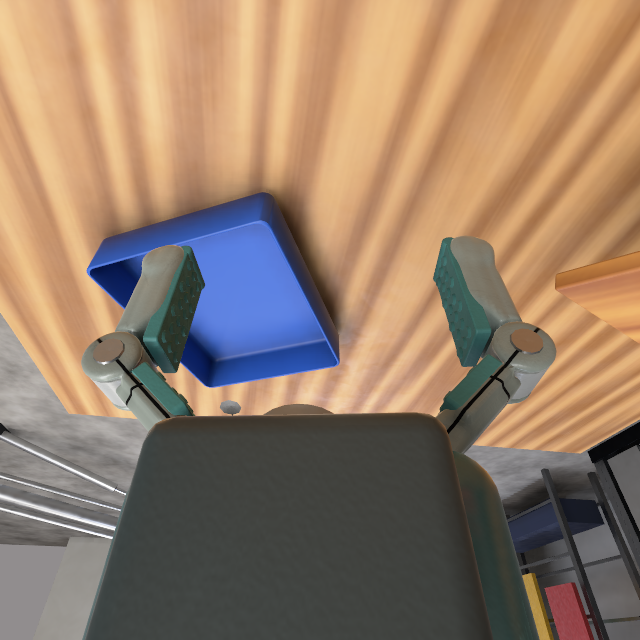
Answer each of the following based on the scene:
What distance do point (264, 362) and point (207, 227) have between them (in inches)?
8.75

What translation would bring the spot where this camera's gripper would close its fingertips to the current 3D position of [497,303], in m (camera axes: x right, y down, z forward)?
(0.043, 0.014, -0.025)

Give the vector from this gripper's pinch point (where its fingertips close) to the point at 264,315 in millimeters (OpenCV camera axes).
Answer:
(-64, 13, 350)

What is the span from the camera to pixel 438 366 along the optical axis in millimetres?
554

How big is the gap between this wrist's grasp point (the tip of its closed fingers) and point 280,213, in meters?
0.249

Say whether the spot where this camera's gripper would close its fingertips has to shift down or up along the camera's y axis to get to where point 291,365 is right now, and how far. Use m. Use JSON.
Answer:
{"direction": "down", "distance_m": 0.074}

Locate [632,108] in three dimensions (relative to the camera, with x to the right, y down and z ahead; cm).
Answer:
(22.8, -15.4, 29.2)

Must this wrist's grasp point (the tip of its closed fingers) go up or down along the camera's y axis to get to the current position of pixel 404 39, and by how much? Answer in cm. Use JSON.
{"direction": "up", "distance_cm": 16.5}

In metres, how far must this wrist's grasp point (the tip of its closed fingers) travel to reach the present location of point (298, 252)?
0.272

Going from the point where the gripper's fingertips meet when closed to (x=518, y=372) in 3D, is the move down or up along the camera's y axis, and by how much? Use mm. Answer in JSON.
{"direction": "down", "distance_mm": 29}

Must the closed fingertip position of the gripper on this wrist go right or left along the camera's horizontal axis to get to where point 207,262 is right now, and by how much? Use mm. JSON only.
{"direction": "left", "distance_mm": 113}

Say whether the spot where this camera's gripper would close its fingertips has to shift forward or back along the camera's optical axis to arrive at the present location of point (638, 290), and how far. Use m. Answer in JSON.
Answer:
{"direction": "forward", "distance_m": 0.105}

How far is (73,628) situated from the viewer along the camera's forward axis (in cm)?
423.3

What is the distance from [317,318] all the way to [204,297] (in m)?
0.134

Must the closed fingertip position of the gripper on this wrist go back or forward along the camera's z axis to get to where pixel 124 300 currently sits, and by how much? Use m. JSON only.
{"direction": "forward", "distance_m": 0.279}

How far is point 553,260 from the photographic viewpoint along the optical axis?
0.405m

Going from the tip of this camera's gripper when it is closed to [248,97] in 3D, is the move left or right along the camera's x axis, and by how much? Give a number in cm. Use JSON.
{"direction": "left", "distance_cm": 5.1}

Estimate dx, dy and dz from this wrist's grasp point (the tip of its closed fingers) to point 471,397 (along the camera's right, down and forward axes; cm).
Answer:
(3.1, 3.3, -3.9)

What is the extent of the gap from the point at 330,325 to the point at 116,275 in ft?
0.747

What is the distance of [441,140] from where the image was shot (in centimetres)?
31.1
